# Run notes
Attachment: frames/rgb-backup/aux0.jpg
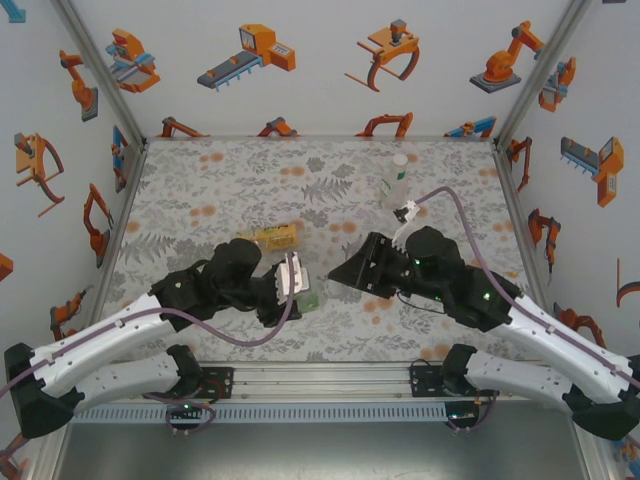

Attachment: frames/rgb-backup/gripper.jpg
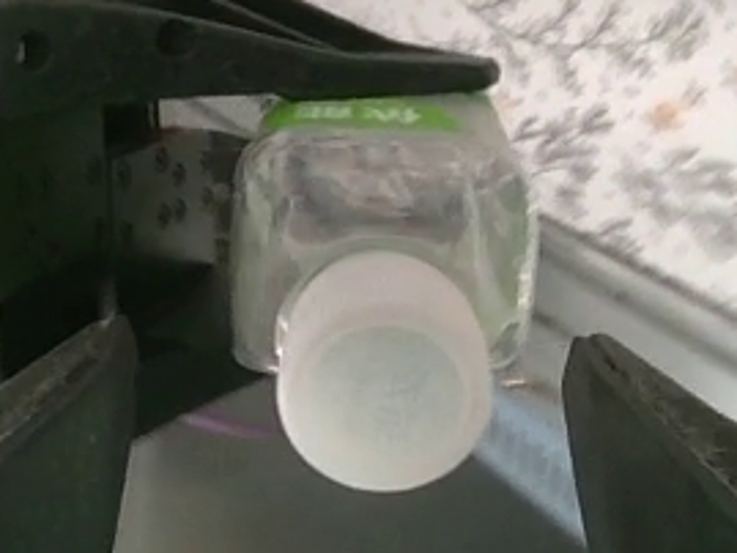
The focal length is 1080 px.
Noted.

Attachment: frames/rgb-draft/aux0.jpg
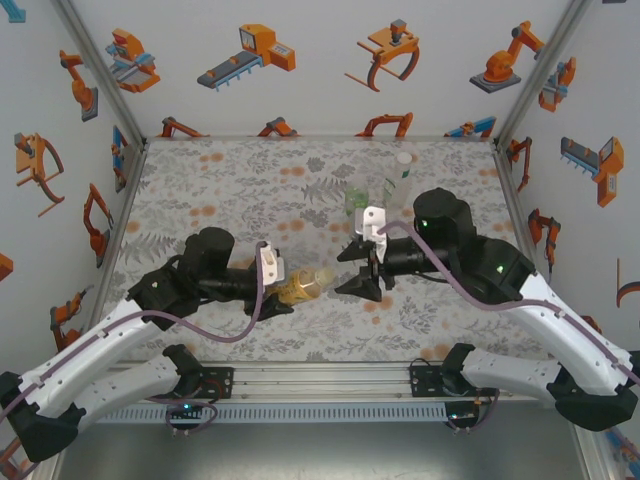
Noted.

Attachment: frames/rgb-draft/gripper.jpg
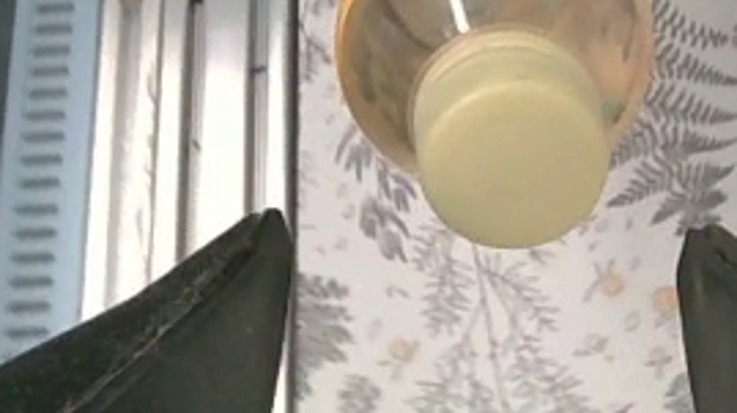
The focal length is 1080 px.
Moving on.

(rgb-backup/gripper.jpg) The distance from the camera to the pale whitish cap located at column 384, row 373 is 16 cm.
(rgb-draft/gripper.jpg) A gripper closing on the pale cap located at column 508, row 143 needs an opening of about 3 cm.
